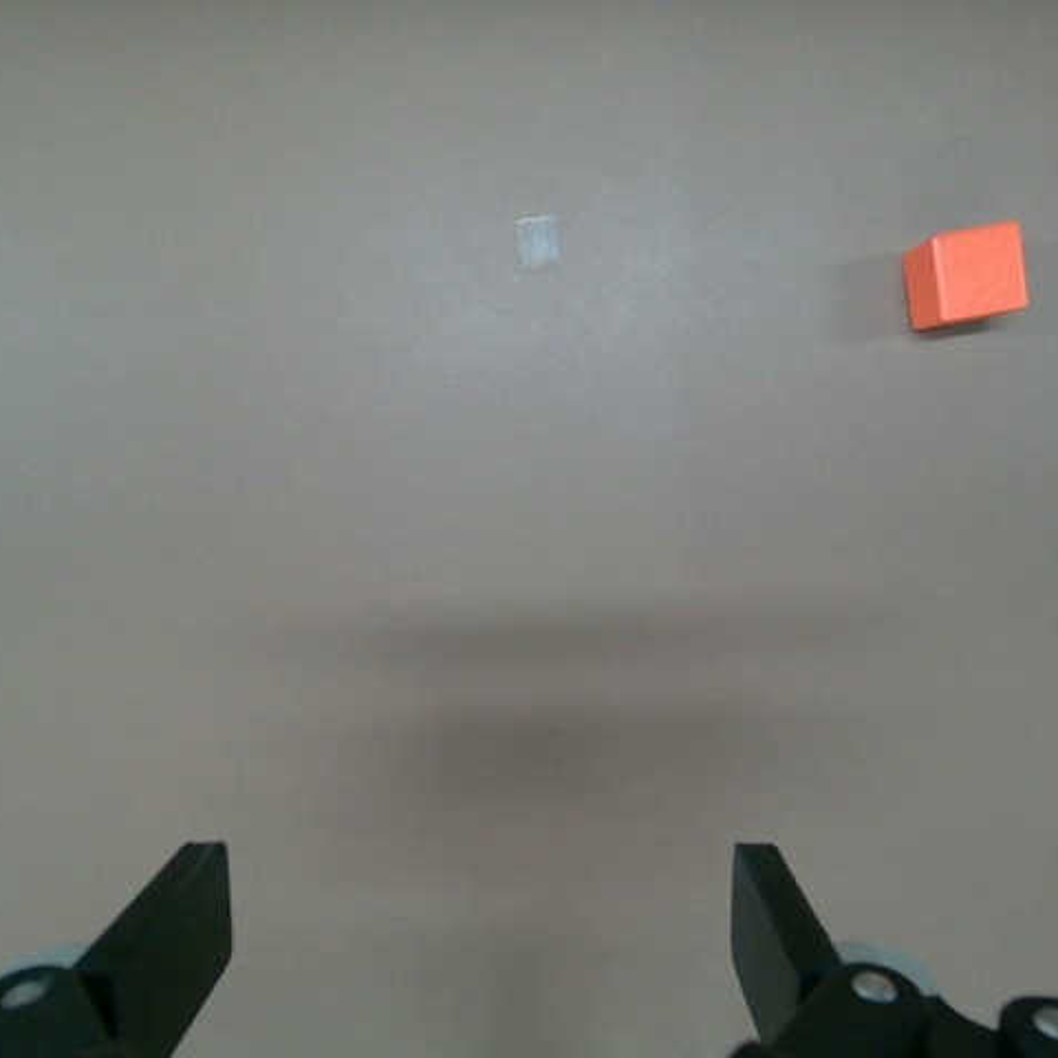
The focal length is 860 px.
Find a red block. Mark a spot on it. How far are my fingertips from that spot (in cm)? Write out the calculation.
Where the fingertips would meet: pixel (484, 861), depth ≈ 16.4 cm
Red block: pixel (964, 276), depth ≈ 48.6 cm
Ahead = object depth − fingertip depth = 48.6 − 16.4 = 32.2 cm
Right of the fingertips ≈ 25.4 cm
Down from the fingertips ≈ -21.2 cm
Straight-line distance = √(ahead² + right² + down²) = √(32.2² + 25.4² + (-21.2)²) = 46.2 cm
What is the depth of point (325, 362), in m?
0.558
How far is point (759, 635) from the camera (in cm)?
56.6
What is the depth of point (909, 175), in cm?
52.1
